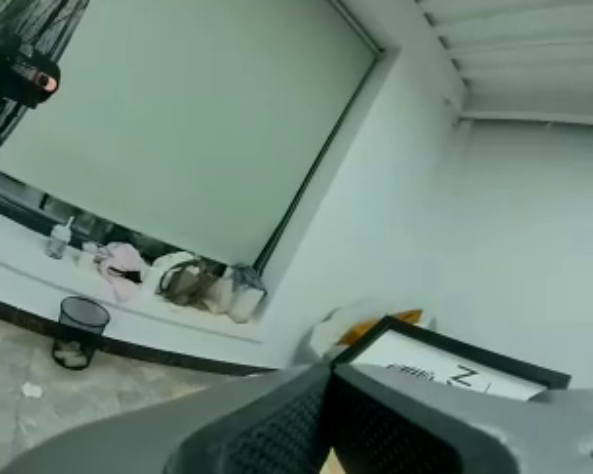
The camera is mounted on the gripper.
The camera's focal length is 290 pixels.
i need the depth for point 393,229 2.3 metres
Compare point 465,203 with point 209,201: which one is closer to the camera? Point 209,201
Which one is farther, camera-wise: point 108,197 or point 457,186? Point 457,186
